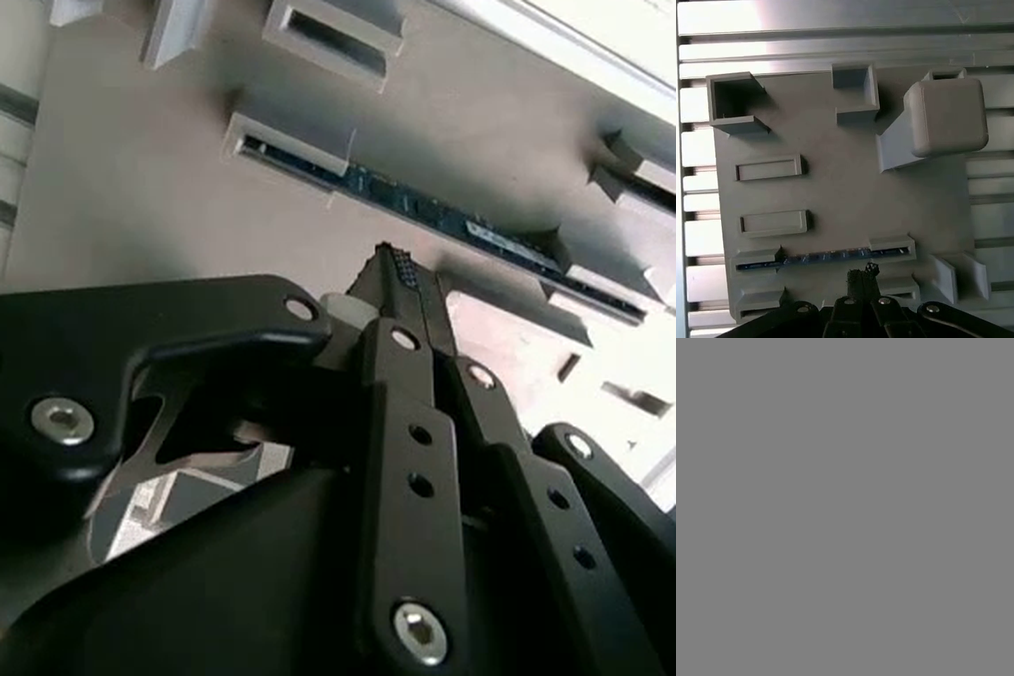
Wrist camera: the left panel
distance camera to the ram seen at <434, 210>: 8.6in
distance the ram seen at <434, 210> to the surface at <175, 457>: 5.4in
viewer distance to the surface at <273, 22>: 7.1in
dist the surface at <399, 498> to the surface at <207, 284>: 2.0in
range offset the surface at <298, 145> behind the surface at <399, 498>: 4.5in
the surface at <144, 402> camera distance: 3.8in
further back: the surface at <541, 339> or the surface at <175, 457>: The surface at <541, 339>
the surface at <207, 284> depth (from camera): 4.5in
